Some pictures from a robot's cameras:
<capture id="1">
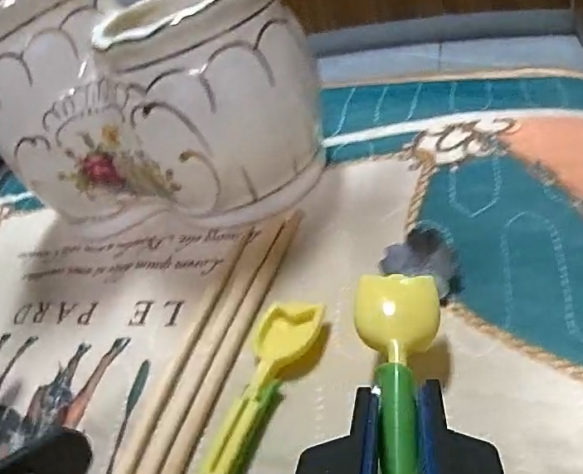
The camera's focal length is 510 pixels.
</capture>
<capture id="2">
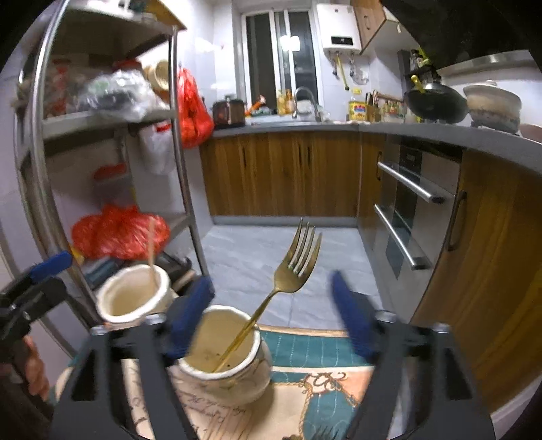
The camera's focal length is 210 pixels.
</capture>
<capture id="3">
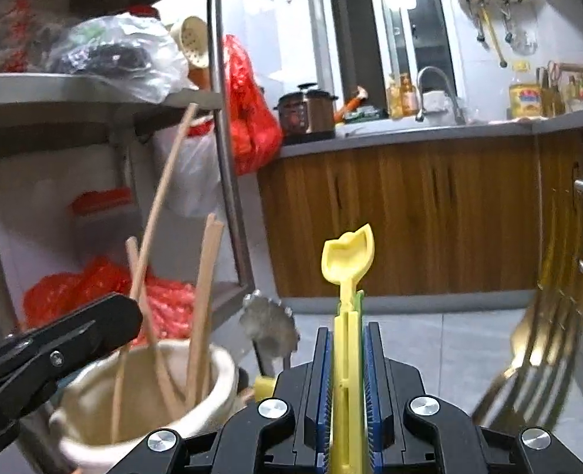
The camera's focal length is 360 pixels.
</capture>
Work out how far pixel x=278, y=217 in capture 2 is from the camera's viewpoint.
163.8 centimeters from the camera.
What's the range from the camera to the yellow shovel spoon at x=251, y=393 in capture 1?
It's 15.2 centimeters away.
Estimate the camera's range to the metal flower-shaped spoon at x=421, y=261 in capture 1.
17.5 centimeters, roughly.
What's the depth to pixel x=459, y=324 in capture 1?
Pixel x=459, y=324 in capture 1 sits about 15.3 centimeters away.
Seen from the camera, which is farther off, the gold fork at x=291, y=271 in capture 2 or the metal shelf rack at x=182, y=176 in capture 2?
The metal shelf rack, I'd say.
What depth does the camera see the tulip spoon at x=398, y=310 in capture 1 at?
Around 13.7 centimeters.
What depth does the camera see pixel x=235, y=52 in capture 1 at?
That's 17.9 centimeters.
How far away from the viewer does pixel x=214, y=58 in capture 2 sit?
It's about 148.1 centimeters away.
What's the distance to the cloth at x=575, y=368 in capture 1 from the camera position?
Estimated at 12.5 centimeters.
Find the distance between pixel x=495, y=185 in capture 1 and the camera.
I'd estimate 19.4 centimeters.
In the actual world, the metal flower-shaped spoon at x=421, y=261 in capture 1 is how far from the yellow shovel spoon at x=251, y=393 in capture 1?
Approximately 7.4 centimeters.
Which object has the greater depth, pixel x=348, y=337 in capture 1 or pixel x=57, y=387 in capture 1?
Pixel x=57, y=387 in capture 1 is deeper.
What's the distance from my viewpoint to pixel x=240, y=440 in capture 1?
It's roughly 14.2 centimeters from the lens.
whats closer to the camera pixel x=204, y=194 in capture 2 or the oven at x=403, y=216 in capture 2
The oven at x=403, y=216 in capture 2, it seems.
